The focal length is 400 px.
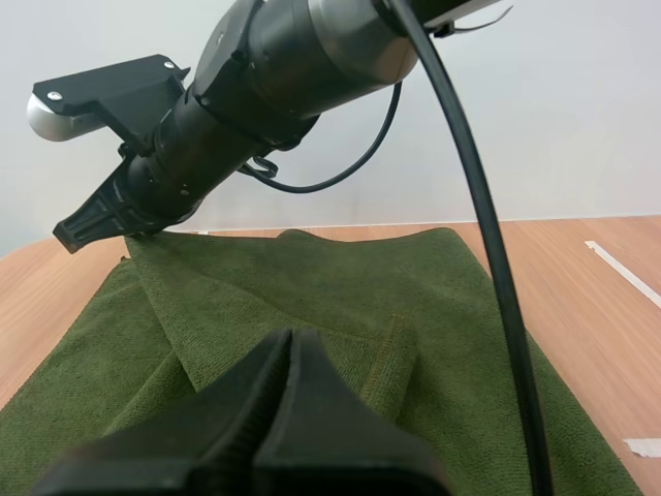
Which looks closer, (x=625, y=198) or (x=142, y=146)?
(x=142, y=146)

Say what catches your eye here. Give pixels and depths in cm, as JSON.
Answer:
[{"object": "towel", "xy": [311, 280], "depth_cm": 38.1}]

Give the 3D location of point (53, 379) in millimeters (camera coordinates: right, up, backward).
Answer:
(-206, -97, -288)

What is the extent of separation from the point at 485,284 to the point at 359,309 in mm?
117

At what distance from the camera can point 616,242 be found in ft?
1.464

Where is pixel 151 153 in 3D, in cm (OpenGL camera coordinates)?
(-12.6, 6.3, -27.0)

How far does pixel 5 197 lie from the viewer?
0.462m

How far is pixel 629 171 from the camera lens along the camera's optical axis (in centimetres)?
47.2

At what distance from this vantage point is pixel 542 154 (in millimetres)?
459

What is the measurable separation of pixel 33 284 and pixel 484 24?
1.694 feet

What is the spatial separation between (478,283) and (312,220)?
0.703ft

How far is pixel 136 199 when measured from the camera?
0.300 metres

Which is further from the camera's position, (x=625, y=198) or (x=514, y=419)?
(x=625, y=198)

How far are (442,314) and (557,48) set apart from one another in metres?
0.298

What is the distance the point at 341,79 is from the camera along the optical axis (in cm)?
18.6

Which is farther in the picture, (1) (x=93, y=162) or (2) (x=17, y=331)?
(1) (x=93, y=162)

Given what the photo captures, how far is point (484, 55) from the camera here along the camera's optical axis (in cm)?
40.3

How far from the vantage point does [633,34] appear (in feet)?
1.306
